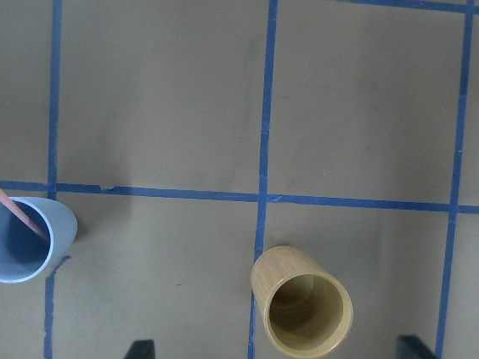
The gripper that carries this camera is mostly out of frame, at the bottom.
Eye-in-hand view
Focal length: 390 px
1. Is the cup at x=17, y=239 left or right of the robot hand?
A) right
B) left
B
2. Tell me the along-axis distance from the gripper's tips to the cup at x=17, y=239.
A) 56.7 cm
B) 27.5 cm
C) 39.5 cm
B
